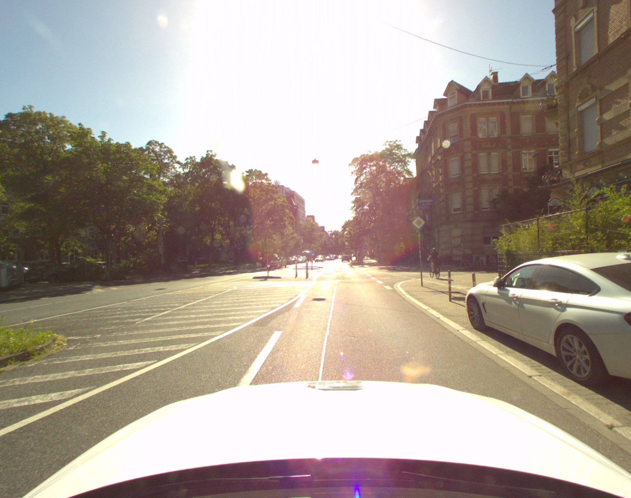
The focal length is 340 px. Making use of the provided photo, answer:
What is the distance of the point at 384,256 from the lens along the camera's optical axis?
146 feet

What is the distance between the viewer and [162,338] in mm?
6272

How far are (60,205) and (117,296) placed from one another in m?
14.4

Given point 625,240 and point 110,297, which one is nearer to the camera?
point 625,240

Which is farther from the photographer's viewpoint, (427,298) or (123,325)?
(427,298)

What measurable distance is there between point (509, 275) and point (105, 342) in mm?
6990

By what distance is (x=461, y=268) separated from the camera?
28324mm

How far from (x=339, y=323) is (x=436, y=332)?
2.06m

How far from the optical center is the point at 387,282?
17.2 m

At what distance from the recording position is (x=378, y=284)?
16.1 meters

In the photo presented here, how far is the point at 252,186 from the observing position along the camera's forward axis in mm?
49153

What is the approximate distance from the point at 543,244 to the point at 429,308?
6125 millimetres

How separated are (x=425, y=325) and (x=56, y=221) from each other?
1273 inches

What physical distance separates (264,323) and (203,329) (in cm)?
126

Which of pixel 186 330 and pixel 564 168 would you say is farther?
pixel 564 168

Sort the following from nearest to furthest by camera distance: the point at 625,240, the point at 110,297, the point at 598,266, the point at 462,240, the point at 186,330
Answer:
1. the point at 598,266
2. the point at 186,330
3. the point at 625,240
4. the point at 110,297
5. the point at 462,240

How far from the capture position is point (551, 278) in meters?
4.50

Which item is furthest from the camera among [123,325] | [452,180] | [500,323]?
[452,180]

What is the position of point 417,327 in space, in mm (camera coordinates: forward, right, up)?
(6874, 2101, -1600)

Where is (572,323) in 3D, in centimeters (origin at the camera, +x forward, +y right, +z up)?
(390, 306, -88)

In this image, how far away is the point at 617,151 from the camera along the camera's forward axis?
12.4 m

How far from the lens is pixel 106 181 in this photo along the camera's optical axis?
27.0 m

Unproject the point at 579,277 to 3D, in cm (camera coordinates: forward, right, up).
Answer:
(399, 322, -34)
